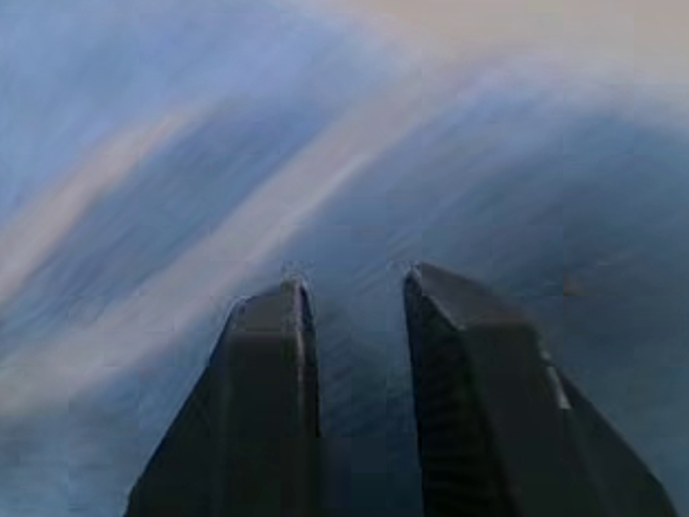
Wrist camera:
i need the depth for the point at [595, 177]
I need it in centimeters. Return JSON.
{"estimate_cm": 11.4}

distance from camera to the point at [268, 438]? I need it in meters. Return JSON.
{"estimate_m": 0.066}

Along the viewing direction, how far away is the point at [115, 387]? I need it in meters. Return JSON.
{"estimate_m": 0.100}

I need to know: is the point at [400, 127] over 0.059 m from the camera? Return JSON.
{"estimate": true}

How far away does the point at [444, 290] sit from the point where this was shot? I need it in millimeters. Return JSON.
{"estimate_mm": 88}

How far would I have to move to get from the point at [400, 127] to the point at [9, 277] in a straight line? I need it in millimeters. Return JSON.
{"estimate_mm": 57}

